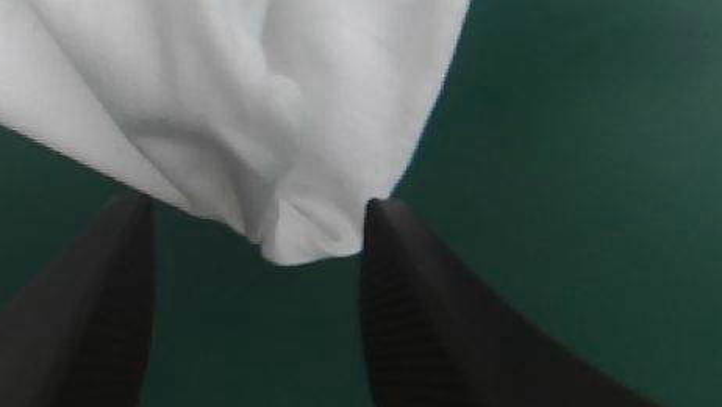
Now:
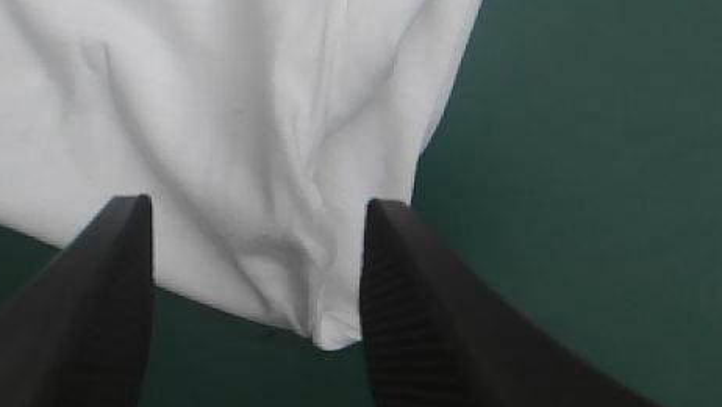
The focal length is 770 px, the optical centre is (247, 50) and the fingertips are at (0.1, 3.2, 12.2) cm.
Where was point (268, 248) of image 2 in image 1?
[176, 132]
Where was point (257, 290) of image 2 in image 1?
[171, 180]
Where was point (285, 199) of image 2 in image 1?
[194, 66]
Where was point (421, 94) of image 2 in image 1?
out of view
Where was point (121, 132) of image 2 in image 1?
out of view
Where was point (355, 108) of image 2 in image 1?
out of view
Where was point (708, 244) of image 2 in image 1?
out of view
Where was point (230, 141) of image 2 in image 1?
out of view
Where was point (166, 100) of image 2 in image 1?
out of view
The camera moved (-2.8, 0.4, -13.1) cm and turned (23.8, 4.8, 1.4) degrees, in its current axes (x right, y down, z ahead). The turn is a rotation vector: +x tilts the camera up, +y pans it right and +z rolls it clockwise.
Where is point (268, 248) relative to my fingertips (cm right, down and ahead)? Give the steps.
Match in image 1: (176, 132)
Lens distortion: small
Corrected for the turn = (176, 132) rotated by (-23.8, -4.8, -1.4) degrees = (100, 499)
Parallax in y = 499 − 248 = 251 px
Pixels from centre = 499 − 50 = 449 px
Depth = (focal length × move down − pixels from centre × move ahead) / parallax = (770 × 0.4 − 449 × (-13.1)) / 251 = (308 − (-5881.9)) / 251 = 6189.9 / 251 = 24.7 cm
Right of the camera = (x − centre x) × depth / focal length = (268 − 247) × 24.7 / 770 = 0.7 cm
Down from the camera = (y − centre y) × depth / focal length = (248 − 50) × 24.7 / 770 = 6.4 cm
Offset = (right, down, depth) − fingertips = (0.7, 6.4, 24.7) − (0.1, 3.2, 12.2) = (0.6, 3.2, 12.5) cm
Between the fingers? no
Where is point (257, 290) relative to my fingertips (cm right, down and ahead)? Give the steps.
Match in image 1: (171, 180)
Lens distortion: small
Corrected for the turn = (171, 180) rotated by (-23.8, -4.8, -1.4) degrees = (92, 565)
Parallax in y = 565 − 290 = 275 px
Pixels from centre = 565 − 50 = 515 px
Depth = (focal length × move down − pixels from centre × move ahead) / parallax = (770 × 0.4 − 515 × (-13.1)) / 275 = (308 − (-6746.5)) / 275 = 7054.5 / 275 = 25.7 cm
Right of the camera = (x − centre x) × depth / focal length = (257 − 247) × 25.7 / 770 = 0.3 cm
Down from the camera = (y − centre y) × depth / focal length = (290 − 50) × 25.7 / 770 = 8.0 cm
Offset = (right, down, depth) − fingertips = (0.3, 8.0, 25.7) − (0.1, 3.2, 12.2) = (0.2, 4.8, 13.5) cm
Between the fingers? no
